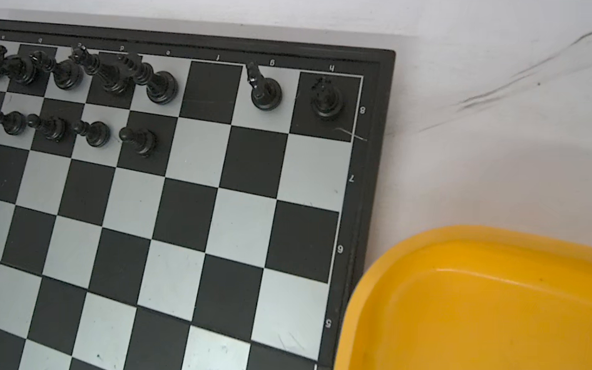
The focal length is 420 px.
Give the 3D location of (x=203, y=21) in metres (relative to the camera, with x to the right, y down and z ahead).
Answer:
(-0.066, -0.107, 0.283)

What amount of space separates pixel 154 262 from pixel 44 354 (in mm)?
90

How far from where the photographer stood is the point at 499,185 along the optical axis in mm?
232

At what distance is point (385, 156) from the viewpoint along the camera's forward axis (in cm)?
24.6

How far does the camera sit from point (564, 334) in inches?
8.47

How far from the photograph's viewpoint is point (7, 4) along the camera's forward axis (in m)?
0.324

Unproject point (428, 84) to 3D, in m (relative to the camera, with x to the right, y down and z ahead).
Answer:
(0.075, -0.055, 0.246)

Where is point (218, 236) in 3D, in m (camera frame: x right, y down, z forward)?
(-0.045, 0.027, 0.239)

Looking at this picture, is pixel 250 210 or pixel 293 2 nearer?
pixel 250 210

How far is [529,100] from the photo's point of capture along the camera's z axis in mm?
234

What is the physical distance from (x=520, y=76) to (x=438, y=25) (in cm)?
5.2

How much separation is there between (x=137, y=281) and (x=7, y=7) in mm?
252

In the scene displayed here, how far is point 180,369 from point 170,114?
138 mm

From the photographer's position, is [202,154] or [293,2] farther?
[293,2]

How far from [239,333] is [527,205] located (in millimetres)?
163

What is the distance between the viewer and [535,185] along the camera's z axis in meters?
0.229

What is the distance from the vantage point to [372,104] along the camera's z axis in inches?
9.06

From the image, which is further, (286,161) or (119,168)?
(119,168)

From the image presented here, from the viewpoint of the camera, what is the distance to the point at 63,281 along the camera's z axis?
10.06 inches

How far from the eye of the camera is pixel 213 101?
9.86 inches

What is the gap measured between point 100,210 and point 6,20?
0.541 ft
